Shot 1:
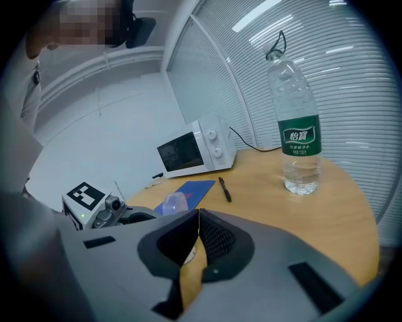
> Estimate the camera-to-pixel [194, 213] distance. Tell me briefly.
Approximately 0.10 meters.
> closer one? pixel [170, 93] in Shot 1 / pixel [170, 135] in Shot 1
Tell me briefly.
Closer: pixel [170, 135] in Shot 1
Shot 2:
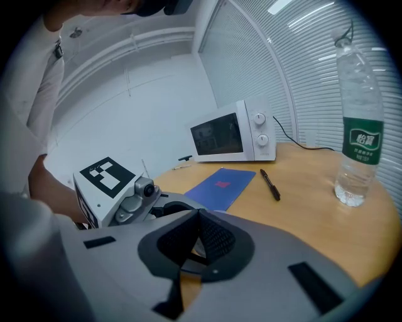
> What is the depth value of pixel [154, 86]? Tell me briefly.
It's about 1.28 meters away.
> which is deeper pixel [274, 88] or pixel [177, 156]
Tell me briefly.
My answer is pixel [177, 156].
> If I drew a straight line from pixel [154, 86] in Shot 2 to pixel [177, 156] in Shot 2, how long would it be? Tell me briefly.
~1.30 meters
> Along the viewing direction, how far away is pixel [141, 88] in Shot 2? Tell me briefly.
That's 1.24 meters.
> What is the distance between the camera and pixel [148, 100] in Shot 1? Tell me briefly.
Looks like 1.40 meters.
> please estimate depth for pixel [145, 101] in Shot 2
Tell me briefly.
Estimated at 1.31 meters.
